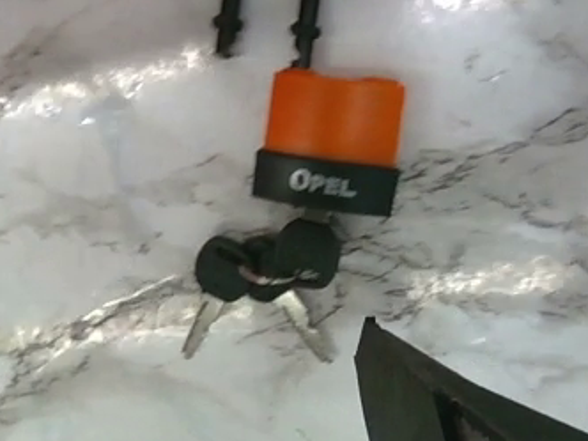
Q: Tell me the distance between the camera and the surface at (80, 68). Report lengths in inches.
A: 9.6 inches
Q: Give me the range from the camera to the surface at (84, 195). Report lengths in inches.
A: 10.0 inches
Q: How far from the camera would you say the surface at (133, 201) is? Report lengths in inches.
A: 10.0 inches
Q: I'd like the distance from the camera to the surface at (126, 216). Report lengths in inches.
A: 10.1 inches
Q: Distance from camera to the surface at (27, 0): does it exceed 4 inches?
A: yes
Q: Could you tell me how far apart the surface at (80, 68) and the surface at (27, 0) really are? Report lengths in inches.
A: 1.2 inches
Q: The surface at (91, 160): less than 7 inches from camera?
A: no
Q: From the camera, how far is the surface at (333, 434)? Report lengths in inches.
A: 10.7 inches
